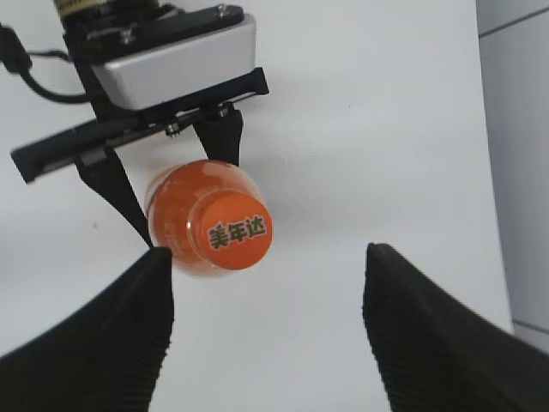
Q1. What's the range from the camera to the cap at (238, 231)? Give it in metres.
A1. Depth: 0.160m.

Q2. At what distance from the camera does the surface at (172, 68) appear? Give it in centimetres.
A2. It's 18.4cm away.

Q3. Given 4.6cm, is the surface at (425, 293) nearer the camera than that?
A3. nope

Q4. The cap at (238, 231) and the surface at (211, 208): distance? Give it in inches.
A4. It's about 0.5in.

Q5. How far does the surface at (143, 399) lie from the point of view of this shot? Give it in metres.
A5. It's about 0.096m away.

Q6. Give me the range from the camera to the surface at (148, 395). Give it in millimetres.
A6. The camera is 100mm from the surface at (148, 395).

